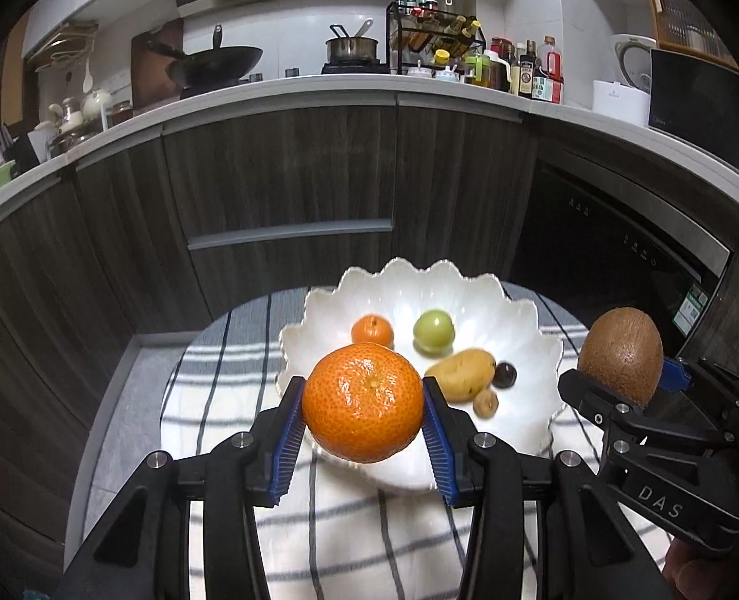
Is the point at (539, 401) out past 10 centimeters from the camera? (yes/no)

yes

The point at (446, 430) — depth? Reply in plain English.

Somewhere near 7.6 centimeters.

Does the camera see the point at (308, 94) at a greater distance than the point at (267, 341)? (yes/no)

yes

